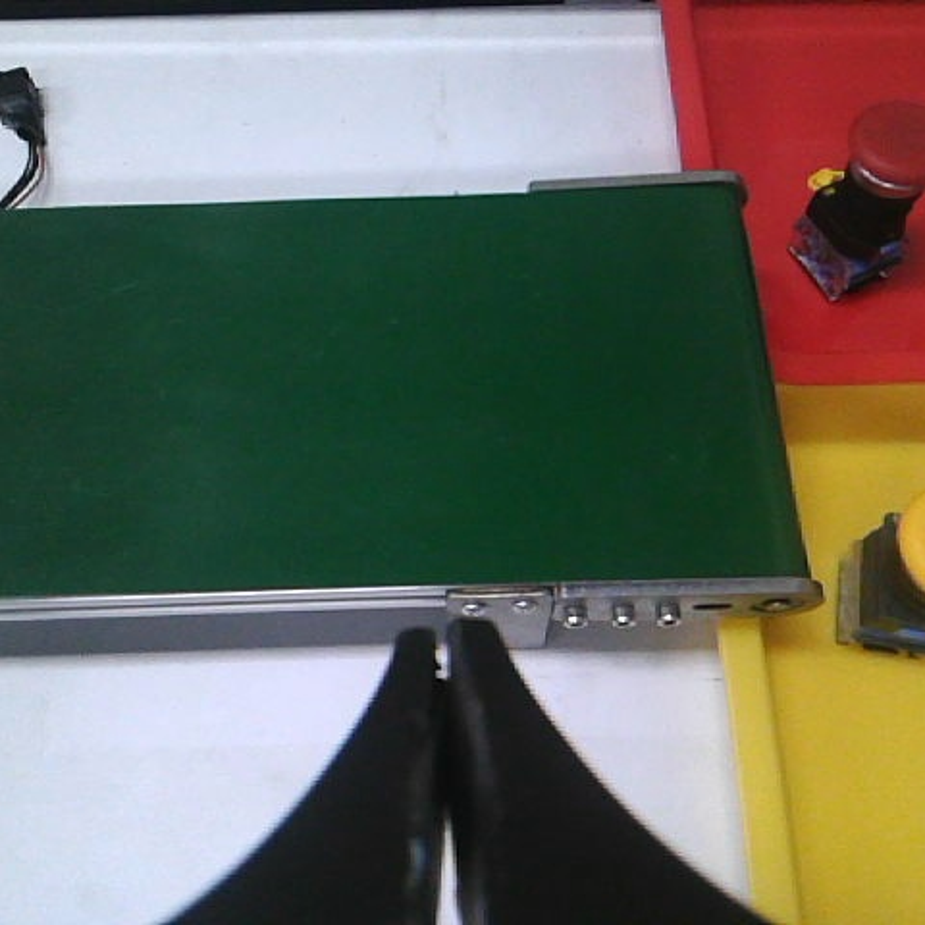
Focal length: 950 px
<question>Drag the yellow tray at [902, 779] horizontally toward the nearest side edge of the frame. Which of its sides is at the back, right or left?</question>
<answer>left</answer>
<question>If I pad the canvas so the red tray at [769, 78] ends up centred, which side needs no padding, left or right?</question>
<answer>left</answer>
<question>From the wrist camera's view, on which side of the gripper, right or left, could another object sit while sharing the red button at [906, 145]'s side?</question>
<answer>right</answer>
